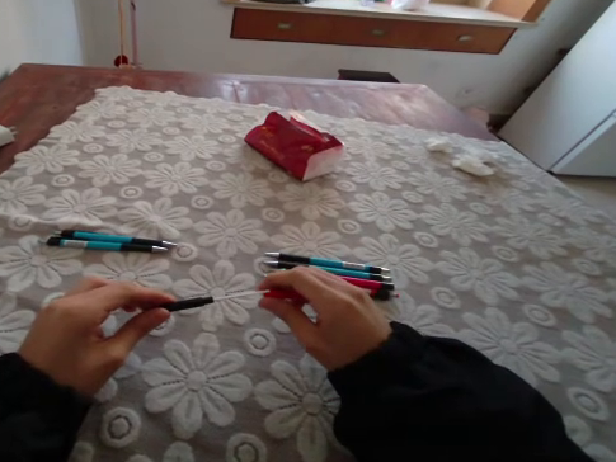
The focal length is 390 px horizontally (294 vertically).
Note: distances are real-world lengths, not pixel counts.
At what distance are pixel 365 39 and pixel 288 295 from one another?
73.10 inches

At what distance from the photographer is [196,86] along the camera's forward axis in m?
0.744

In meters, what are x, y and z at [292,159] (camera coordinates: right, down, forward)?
(-0.023, -0.136, 0.562)

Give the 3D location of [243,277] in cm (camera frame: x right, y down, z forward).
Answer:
(-7.1, 6.3, 43.5)

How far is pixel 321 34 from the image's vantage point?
5.471 ft

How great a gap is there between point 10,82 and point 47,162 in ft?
1.149

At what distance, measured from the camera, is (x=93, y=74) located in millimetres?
704

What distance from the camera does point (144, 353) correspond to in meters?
0.354

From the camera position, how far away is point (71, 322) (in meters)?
0.275

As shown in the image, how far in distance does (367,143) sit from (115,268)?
502 millimetres

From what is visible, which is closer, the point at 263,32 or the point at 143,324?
the point at 143,324

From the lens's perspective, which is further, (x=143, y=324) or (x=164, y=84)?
(x=164, y=84)

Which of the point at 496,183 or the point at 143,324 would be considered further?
the point at 496,183

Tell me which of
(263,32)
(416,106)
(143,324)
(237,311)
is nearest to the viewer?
(143,324)

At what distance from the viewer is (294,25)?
1.600m

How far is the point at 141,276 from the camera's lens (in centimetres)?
40.4

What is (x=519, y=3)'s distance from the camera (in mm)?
1822

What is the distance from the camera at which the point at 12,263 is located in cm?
37.1

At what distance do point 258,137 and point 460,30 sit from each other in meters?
1.845

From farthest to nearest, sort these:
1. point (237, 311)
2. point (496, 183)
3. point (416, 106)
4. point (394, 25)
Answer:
point (394, 25)
point (416, 106)
point (496, 183)
point (237, 311)

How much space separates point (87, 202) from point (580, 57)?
90.34 inches

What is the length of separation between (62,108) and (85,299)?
0.536 meters

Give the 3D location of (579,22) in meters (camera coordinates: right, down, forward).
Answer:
(1.222, -1.255, 1.863)
